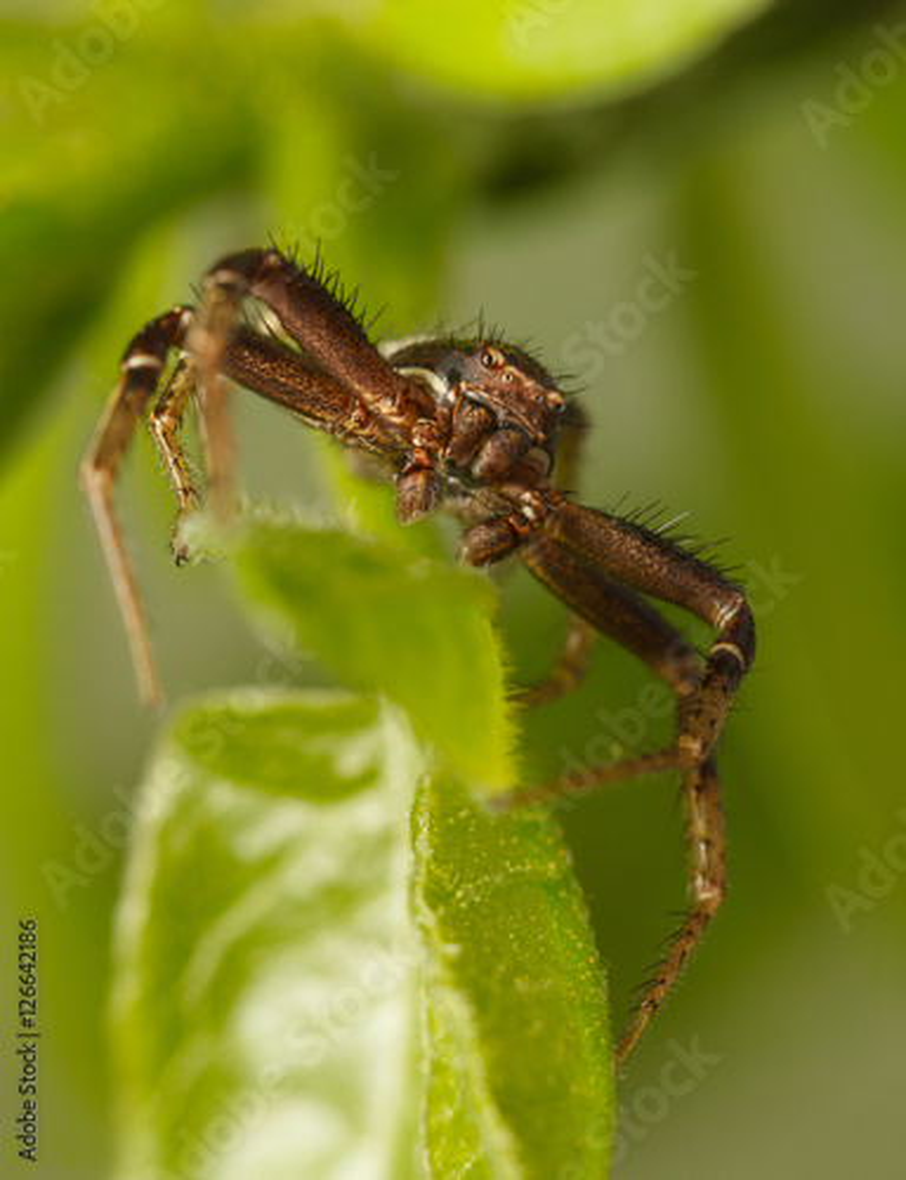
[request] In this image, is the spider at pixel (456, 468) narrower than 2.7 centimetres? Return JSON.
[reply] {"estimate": true}
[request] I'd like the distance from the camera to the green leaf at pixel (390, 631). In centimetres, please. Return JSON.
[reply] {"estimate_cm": 3.2}
